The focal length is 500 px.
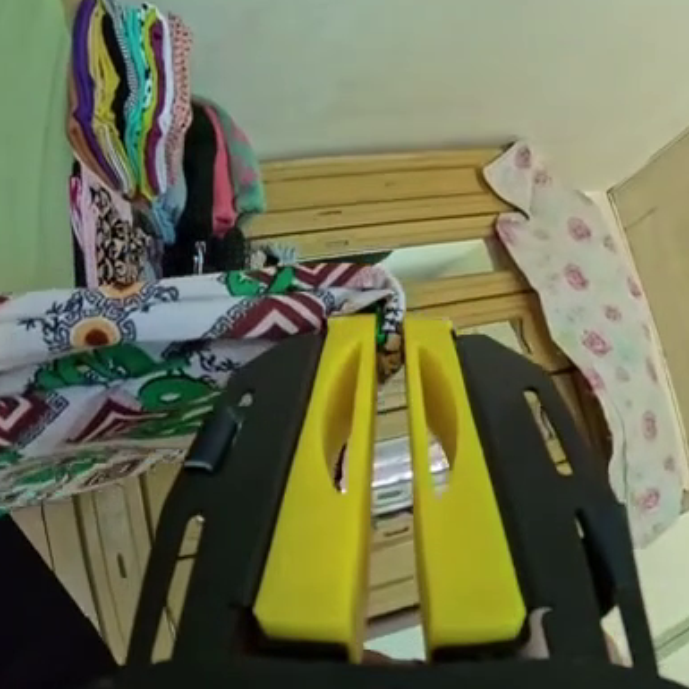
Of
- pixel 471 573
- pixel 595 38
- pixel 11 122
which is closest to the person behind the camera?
pixel 471 573

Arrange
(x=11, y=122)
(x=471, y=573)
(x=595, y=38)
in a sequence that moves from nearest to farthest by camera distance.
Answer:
(x=471, y=573) → (x=11, y=122) → (x=595, y=38)

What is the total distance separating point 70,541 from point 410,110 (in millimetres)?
2263

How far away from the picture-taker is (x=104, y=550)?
1.79 metres

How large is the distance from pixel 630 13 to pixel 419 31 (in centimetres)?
90.4

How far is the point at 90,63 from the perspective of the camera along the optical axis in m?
1.06

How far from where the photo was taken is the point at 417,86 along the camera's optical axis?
1.91 meters

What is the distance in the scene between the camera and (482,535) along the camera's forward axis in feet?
0.24

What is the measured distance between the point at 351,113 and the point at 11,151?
1549 millimetres

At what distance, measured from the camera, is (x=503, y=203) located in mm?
2297

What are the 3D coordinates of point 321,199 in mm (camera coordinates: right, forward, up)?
(-108, 2177, 634)

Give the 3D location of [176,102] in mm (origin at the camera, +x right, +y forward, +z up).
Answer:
(-431, 1151, 597)

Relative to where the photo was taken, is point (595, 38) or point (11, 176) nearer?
point (11, 176)

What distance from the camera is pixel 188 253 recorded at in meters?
1.67

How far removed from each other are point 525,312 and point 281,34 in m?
1.55

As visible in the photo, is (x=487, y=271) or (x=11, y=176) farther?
(x=487, y=271)

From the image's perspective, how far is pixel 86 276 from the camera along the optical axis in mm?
1062

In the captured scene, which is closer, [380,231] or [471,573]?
[471,573]

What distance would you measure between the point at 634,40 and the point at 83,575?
319.1 cm

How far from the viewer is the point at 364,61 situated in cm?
173.0

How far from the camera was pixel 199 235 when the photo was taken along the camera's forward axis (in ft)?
5.60

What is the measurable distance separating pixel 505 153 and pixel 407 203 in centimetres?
61.2

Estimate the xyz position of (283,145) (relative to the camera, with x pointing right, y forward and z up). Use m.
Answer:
(-0.280, 2.136, 0.872)
